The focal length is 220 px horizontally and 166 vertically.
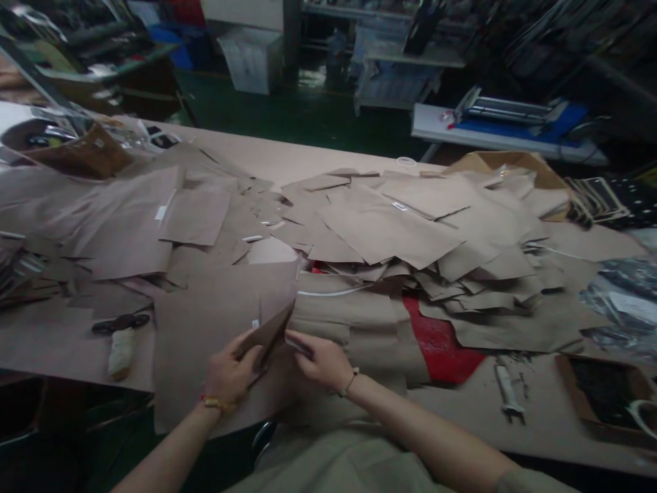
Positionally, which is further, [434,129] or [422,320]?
[434,129]

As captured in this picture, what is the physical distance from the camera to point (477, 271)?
0.583 m

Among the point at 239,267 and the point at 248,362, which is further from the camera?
the point at 239,267

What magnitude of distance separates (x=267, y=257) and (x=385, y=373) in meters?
0.480

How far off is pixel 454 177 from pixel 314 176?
0.510 m

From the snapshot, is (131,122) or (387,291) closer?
(387,291)

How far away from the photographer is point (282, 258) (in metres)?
0.636

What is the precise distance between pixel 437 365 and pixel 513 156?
3.558 ft

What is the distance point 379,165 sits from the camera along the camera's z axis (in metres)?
0.978

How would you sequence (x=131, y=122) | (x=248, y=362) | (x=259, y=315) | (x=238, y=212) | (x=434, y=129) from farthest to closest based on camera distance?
(x=434, y=129) → (x=131, y=122) → (x=238, y=212) → (x=259, y=315) → (x=248, y=362)

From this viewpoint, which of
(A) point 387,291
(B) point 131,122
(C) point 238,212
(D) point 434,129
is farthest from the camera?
(D) point 434,129

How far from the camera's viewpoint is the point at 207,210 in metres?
0.617

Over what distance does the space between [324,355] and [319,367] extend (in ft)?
0.075

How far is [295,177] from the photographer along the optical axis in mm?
861

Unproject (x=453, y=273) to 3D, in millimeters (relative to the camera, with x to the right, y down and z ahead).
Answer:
(319, 91, 578)

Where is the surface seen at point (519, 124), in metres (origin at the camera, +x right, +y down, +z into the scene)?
(1.207, -1.034, 1.459)

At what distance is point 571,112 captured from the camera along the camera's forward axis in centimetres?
133.3

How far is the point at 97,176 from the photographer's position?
720 millimetres

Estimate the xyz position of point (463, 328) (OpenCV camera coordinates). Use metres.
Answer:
(0.335, 0.273, 0.564)

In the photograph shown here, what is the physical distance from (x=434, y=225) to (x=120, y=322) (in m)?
0.853

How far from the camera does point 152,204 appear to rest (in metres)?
0.608

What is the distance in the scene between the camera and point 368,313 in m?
0.548

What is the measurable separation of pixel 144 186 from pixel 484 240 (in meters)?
1.014
